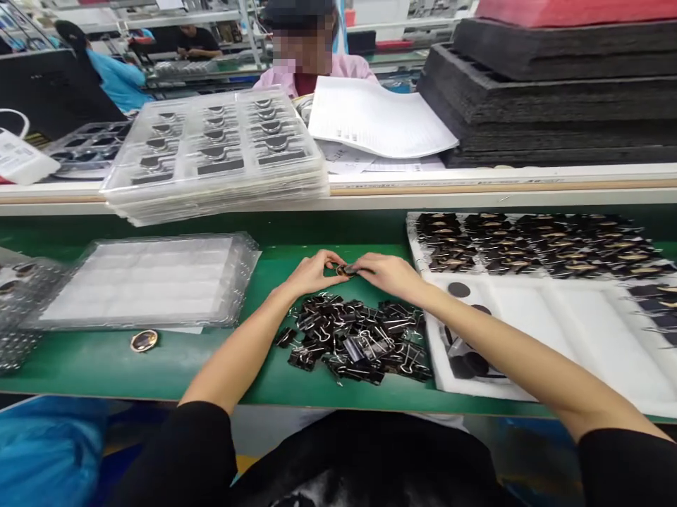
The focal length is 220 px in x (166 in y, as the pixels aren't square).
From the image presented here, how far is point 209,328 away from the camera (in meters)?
0.40

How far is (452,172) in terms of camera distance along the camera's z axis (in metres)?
0.32

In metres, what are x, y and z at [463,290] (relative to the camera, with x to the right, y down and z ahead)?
(0.233, 0.093, 0.440)

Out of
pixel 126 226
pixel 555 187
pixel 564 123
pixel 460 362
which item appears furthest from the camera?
pixel 126 226

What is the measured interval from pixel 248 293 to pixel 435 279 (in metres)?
0.38

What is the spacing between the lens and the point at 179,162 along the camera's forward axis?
0.23 meters

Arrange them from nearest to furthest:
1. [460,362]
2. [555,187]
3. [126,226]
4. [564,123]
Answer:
[564,123] < [555,187] < [460,362] < [126,226]

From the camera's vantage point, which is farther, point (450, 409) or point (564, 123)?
point (450, 409)

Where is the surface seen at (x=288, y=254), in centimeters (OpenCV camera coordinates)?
(-12.4, 0.5, 53.6)

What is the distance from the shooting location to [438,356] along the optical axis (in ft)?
1.15

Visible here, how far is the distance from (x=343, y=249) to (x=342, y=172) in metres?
0.25

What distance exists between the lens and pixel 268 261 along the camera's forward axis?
52.0cm

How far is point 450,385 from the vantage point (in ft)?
1.05

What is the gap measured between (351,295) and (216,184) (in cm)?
34.5

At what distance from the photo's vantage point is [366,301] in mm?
443

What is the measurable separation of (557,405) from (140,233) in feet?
2.60

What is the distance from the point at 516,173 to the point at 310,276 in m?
0.36

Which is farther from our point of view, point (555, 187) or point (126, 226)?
point (126, 226)

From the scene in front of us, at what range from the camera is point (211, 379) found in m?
0.28

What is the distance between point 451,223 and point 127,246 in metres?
0.73

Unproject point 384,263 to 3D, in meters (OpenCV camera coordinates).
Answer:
(0.073, 0.022, 0.367)

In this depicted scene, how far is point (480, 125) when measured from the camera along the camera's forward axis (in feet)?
0.89

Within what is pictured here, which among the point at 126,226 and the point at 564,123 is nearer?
the point at 564,123
